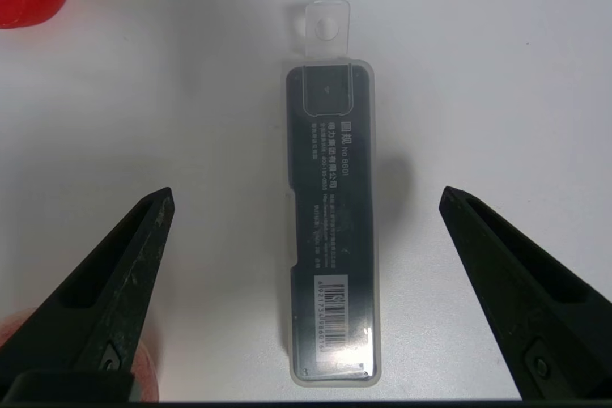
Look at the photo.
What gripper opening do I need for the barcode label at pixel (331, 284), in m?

0.013 meters

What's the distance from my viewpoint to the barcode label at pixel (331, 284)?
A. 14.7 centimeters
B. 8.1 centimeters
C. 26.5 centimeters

A

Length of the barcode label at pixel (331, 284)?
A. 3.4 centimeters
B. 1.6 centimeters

A

